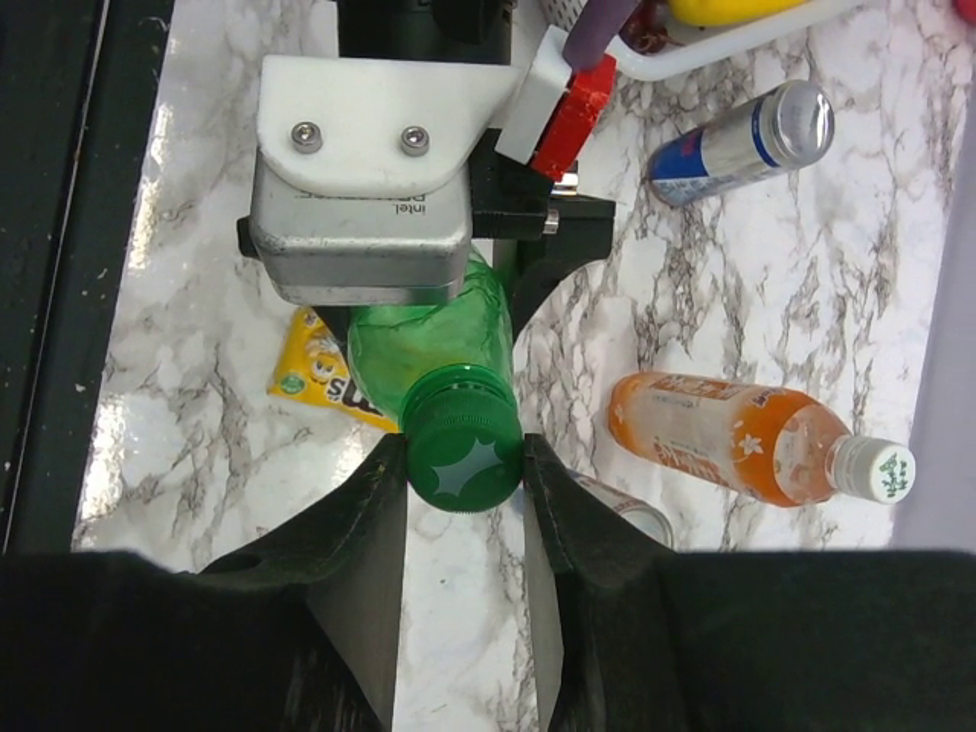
<question>If the camera pans right, does the orange bottle at (767, 443) leave the frame later or earlier than whatever is at the centre right now?</question>
<answer>Later</answer>
<question>If the image is rotated 180 degrees, which side of the white cap at (873, 468) does the green bottle at (465, 392) end up on: right or left?</question>
<answer>Right</answer>
<question>Is the orange bottle at (767, 443)'s pixel column index in the image lower than the dark green cap at (462, 430)'s?</question>
<answer>No</answer>
<question>Which of the orange bottle at (767, 443) or the white cap at (873, 468) would be the wrong answer to 'which is smaller in real life?'</question>
<answer>The orange bottle</answer>
<question>Would moving the gripper leftward in the image take it from the white cap at (873, 468) toward the green bottle at (465, 392)?</question>
<answer>Yes</answer>
